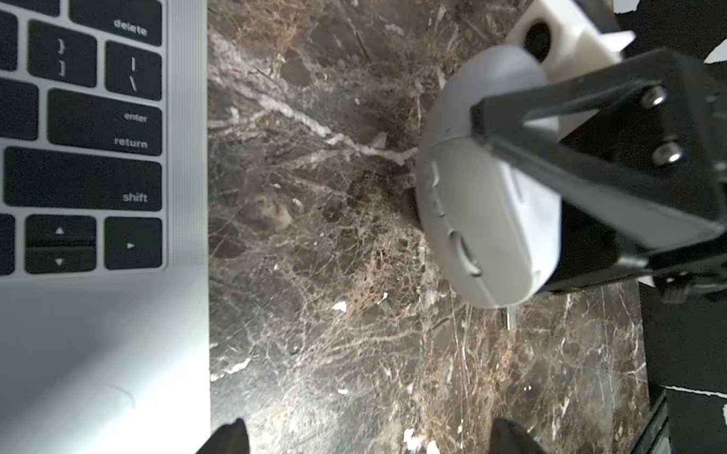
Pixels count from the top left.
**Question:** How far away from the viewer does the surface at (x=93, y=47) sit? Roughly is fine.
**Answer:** 12 cm

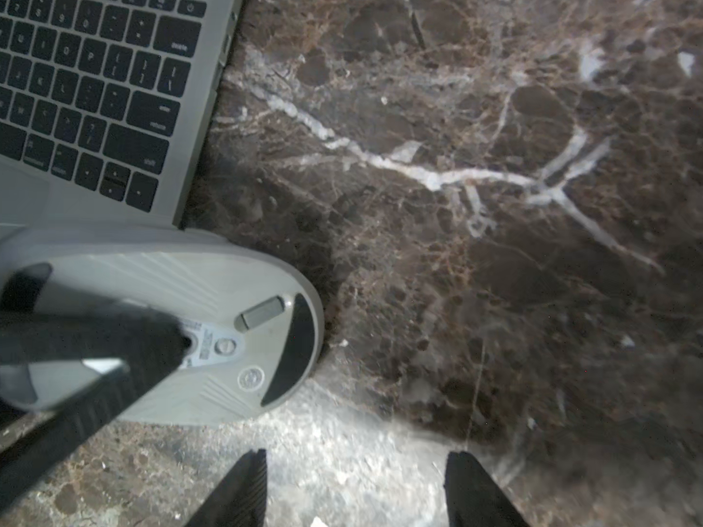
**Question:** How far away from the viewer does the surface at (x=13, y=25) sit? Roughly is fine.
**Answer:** 20 cm

